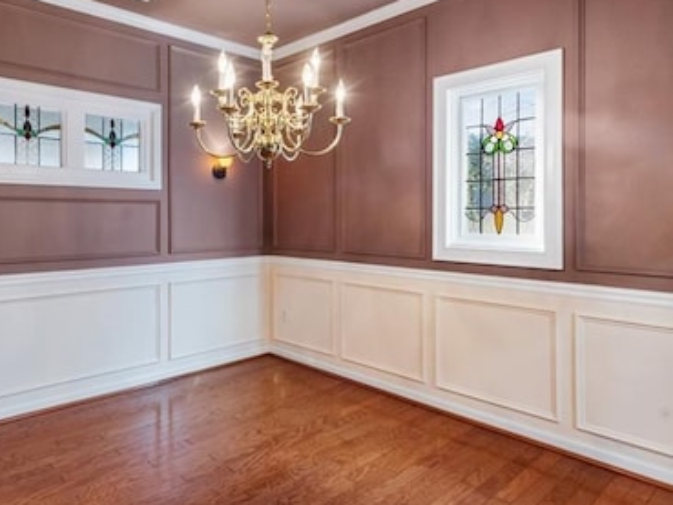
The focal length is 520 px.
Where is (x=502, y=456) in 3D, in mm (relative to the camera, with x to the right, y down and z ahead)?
(948, 1202, 3252)

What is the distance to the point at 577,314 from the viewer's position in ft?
10.8

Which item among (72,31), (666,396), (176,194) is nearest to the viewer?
(666,396)

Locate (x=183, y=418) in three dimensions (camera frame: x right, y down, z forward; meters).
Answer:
(-1.08, 1.15, 3.51)

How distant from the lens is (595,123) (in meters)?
3.18

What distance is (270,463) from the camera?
2.96 meters

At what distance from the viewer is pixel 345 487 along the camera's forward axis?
9.09 ft

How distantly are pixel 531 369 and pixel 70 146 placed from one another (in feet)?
11.6

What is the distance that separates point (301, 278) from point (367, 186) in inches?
43.4

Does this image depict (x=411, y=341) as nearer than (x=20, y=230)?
No

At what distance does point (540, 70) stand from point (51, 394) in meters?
3.95

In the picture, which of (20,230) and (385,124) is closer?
(20,230)

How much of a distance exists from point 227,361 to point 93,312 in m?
1.39

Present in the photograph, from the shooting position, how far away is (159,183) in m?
4.17

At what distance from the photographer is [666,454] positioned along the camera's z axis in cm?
301

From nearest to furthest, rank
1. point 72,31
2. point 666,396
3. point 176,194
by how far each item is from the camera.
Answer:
point 666,396, point 72,31, point 176,194

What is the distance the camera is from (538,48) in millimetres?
3356

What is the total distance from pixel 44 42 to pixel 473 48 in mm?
2975

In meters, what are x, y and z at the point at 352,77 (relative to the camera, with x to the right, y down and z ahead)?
(0.11, -1.46, 4.35)

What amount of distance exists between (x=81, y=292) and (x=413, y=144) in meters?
2.74

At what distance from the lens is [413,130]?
158 inches

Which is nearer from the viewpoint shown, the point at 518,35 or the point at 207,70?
the point at 518,35

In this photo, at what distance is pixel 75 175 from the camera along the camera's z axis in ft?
11.9
